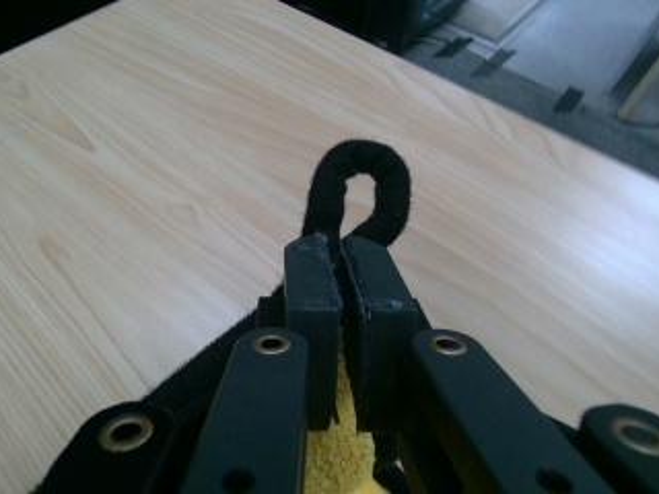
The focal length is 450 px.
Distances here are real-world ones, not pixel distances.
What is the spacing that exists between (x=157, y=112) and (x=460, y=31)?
1.54 m

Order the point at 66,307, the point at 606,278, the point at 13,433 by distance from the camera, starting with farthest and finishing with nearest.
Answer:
the point at 606,278 → the point at 66,307 → the point at 13,433

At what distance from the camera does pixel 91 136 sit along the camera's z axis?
253 mm

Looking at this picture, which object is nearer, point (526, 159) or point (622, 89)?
point (526, 159)

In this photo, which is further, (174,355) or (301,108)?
(301,108)

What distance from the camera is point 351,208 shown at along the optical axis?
0.23 metres

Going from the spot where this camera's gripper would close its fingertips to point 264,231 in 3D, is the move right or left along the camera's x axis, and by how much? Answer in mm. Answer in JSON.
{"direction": "left", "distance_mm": 33}

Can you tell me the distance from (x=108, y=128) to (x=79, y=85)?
5.1 centimetres

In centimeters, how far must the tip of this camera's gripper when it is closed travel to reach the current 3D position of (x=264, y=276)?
10.1

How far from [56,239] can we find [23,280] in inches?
0.99

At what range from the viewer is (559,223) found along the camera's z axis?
0.24 meters

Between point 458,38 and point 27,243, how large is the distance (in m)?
1.60

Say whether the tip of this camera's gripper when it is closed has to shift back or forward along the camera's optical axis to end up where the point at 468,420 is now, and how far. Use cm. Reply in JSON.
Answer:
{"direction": "back", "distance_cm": 5.6}

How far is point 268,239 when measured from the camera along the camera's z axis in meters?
0.22

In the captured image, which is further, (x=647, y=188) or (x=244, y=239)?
(x=647, y=188)

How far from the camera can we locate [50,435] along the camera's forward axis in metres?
0.16

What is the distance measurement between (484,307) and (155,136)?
20.1 cm

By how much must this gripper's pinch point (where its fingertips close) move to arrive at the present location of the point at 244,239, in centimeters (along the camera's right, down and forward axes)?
(-4.3, -1.2, 10.7)

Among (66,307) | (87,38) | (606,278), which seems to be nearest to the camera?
(66,307)

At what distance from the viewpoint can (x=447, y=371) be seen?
67 mm

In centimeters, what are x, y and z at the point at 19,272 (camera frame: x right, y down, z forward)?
(-14.7, 1.2, 20.0)

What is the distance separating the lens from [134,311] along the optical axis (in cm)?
19.4

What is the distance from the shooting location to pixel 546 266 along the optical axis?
224 millimetres

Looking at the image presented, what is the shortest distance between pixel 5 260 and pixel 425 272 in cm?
20.2

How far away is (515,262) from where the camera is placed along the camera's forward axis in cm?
22.3

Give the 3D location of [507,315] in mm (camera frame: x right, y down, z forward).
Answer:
(79, 31, 207)

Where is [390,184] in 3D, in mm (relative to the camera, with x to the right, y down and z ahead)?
(15, -16, 117)
